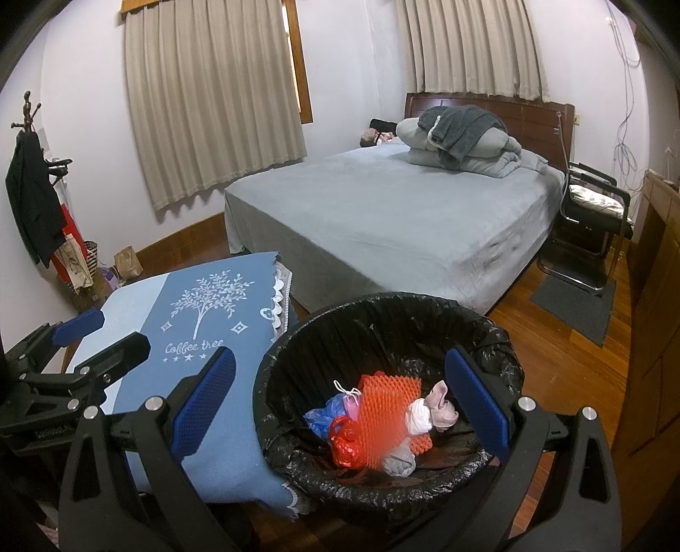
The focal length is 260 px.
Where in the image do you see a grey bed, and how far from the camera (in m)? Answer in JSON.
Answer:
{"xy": [404, 221], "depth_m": 0.789}

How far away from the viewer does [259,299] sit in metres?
0.50

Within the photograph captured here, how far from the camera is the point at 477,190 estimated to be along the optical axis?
1002 mm

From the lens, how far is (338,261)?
730 mm

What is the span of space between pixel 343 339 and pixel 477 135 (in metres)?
1.32

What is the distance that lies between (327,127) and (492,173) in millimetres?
1933

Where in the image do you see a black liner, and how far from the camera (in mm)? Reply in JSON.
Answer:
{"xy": [489, 336], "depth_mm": 308}

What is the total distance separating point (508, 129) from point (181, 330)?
2494mm

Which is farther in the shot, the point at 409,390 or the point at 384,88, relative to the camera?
the point at 384,88

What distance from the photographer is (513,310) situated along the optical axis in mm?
990

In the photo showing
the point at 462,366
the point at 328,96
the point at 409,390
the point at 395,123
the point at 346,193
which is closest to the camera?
the point at 462,366

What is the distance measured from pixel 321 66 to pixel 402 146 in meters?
1.30

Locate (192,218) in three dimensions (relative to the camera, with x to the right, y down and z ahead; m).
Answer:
(-1.361, -0.554, 2.041)

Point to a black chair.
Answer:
[595, 212]

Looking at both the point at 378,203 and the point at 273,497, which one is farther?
the point at 378,203

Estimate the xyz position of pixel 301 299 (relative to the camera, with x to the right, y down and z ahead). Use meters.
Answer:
(-0.180, 0.088, 1.146)

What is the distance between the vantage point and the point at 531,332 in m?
0.87

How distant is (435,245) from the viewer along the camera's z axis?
2.121 ft

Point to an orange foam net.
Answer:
(385, 408)

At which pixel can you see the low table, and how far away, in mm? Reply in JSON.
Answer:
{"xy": [140, 306], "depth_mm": 522}

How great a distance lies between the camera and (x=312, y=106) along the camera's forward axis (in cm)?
225.6

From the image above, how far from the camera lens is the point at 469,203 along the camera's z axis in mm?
881

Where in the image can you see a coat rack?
(27, 113)
